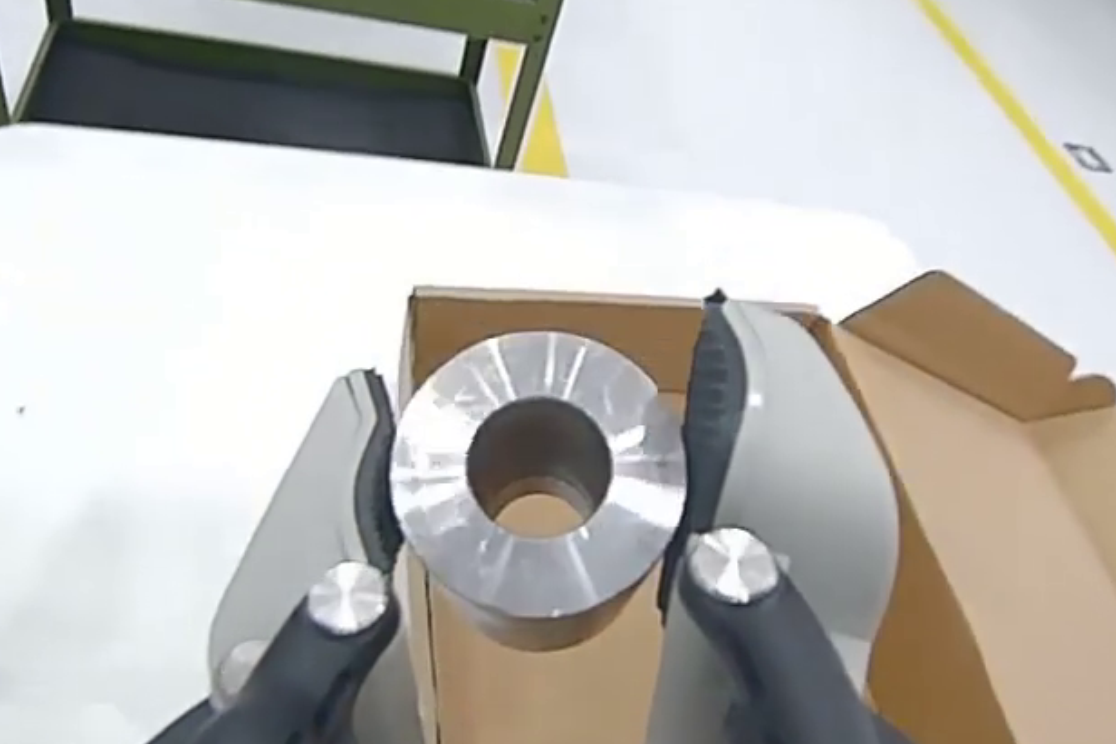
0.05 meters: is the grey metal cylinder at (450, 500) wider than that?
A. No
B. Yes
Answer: A.
